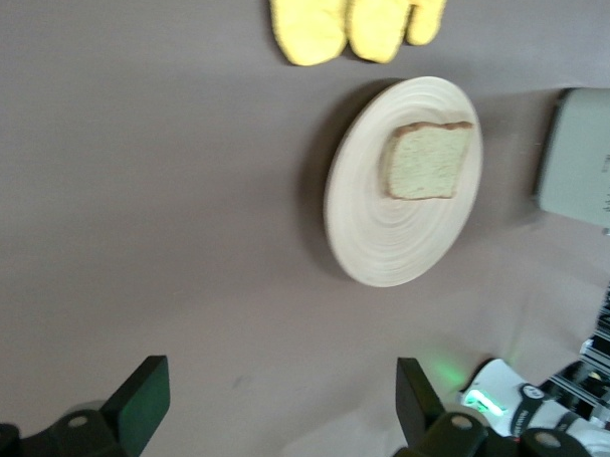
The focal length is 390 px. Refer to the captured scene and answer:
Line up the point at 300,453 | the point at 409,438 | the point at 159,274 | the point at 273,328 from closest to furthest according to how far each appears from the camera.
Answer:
the point at 409,438 < the point at 159,274 < the point at 273,328 < the point at 300,453

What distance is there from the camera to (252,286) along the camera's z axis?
50.4 cm

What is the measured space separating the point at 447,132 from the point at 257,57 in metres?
0.286

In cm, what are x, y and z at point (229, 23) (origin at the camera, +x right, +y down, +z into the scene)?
(-7.5, -20.3, 38.7)

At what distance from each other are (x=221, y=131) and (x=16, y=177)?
7.46 inches

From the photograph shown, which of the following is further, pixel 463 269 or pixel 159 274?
pixel 463 269

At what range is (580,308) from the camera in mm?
1228

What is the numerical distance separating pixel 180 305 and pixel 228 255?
0.081m

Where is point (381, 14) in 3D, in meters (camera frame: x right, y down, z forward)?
(0.087, -0.244, 0.445)

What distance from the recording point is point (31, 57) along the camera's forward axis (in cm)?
31.4

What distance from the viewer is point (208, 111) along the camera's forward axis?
40.3 cm

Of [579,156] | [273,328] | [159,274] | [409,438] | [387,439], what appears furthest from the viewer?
[387,439]

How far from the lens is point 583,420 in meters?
0.804

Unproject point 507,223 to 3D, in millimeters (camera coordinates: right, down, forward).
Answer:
(424, -10, 808)

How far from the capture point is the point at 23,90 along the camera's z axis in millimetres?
317

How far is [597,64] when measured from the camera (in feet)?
2.616

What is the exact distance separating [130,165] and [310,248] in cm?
25.3

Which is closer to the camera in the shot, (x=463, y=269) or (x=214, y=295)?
(x=214, y=295)

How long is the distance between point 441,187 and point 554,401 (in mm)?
638

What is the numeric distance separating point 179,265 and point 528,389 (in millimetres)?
877

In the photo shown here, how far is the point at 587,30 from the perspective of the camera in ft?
2.417

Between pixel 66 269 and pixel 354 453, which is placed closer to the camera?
pixel 66 269

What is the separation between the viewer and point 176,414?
0.503 metres
